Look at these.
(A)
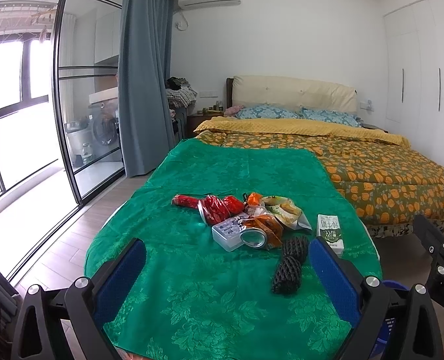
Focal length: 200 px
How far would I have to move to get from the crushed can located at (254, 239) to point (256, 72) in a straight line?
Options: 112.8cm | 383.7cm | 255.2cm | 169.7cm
255.2cm

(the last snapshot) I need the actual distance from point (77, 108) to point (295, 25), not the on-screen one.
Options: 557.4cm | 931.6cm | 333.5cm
333.5cm

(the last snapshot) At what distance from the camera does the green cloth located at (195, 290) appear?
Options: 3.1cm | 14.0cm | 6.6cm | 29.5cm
29.5cm

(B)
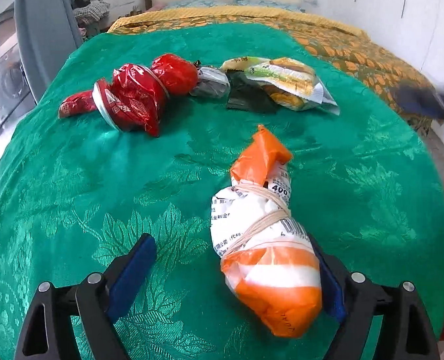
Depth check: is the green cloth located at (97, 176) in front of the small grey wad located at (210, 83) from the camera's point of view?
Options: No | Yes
Yes

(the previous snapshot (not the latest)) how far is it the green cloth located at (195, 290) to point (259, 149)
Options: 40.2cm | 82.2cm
82.2cm

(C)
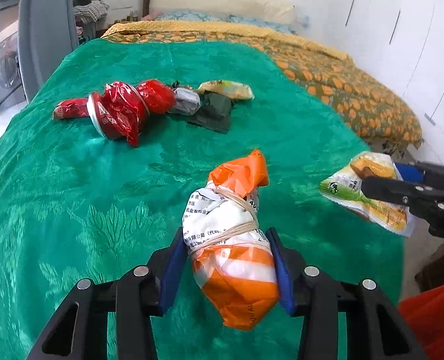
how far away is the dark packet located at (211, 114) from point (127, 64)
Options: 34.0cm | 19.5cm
34.0cm

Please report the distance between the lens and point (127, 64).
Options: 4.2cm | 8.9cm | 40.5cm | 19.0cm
40.5cm

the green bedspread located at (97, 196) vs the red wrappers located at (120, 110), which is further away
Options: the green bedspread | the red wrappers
the red wrappers

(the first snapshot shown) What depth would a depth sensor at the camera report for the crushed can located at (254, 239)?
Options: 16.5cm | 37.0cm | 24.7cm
37.0cm

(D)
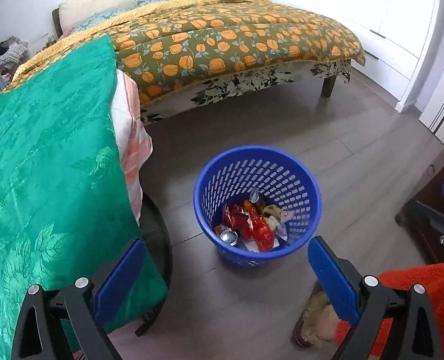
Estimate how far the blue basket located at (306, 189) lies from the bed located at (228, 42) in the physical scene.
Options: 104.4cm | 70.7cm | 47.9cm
47.9cm

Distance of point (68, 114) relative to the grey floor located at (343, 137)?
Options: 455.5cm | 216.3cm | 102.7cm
102.7cm

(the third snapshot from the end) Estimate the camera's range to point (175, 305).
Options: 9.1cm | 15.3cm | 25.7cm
9.1cm

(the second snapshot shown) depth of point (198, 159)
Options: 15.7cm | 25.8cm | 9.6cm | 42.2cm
15.7cm

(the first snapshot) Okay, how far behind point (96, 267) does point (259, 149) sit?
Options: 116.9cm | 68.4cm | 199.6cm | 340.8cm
68.4cm

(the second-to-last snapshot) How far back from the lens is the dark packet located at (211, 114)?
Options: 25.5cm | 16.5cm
25.5cm

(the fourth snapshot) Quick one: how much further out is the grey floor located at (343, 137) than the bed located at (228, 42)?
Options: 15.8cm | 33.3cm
33.3cm

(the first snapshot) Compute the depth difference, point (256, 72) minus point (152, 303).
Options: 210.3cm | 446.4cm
210.3cm

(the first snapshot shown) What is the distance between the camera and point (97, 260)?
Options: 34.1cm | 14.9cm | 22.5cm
34.1cm

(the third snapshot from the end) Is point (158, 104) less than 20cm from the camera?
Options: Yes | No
Yes

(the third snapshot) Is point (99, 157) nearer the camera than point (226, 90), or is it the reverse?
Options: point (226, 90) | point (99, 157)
point (99, 157)

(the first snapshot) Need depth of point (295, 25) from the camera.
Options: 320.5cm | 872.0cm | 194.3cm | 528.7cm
194.3cm

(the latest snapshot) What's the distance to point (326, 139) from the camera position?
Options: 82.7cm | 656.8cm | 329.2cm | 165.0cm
82.7cm

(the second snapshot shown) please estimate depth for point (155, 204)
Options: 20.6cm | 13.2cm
13.2cm

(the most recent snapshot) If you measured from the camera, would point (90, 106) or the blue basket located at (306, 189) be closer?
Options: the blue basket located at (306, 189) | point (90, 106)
point (90, 106)

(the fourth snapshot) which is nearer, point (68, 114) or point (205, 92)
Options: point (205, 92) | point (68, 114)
point (68, 114)

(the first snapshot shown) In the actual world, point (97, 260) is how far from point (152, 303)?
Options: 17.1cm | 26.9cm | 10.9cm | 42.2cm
17.1cm

